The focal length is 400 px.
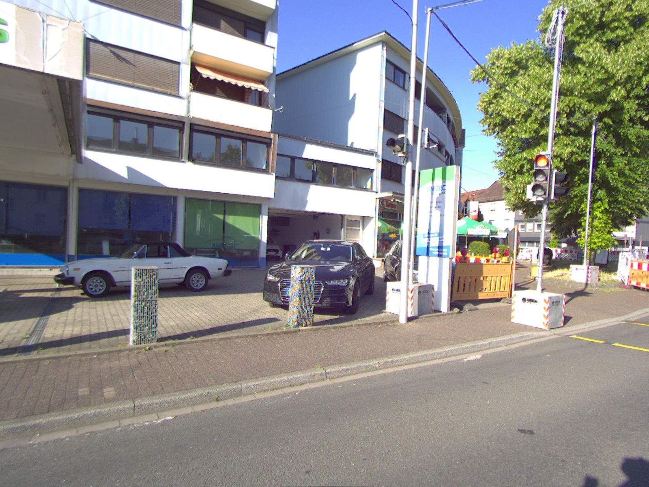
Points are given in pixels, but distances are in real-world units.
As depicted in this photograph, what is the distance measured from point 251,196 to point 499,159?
10948mm

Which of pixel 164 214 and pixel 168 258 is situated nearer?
pixel 168 258

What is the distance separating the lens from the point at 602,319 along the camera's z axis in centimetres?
866

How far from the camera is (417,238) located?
9.14m

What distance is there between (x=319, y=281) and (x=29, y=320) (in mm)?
4809

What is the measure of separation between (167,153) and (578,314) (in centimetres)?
1436

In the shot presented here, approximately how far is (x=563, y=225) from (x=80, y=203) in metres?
30.4

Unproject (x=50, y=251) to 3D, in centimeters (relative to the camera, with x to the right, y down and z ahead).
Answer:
(-965, 27, 1423)

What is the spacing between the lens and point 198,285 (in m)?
10.6

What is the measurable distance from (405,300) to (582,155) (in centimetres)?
1251

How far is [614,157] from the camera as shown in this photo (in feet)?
51.5

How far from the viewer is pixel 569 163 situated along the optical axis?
16.6 m

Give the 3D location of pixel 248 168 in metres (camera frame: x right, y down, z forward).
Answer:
(-3.23, -3.05, 17.07)

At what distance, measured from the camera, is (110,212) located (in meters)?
15.2

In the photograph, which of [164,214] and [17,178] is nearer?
[17,178]

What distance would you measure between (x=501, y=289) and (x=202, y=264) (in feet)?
26.3

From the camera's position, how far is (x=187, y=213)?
657 inches

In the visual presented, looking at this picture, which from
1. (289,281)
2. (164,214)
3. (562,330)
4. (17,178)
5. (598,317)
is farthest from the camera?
(164,214)

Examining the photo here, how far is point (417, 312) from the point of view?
8.00 m

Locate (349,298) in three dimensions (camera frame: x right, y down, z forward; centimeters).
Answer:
(49, 104, 785)

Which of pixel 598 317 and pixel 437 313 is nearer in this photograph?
pixel 437 313

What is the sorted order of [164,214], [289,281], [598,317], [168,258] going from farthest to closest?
[164,214], [168,258], [598,317], [289,281]

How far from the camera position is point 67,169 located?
13.9 meters
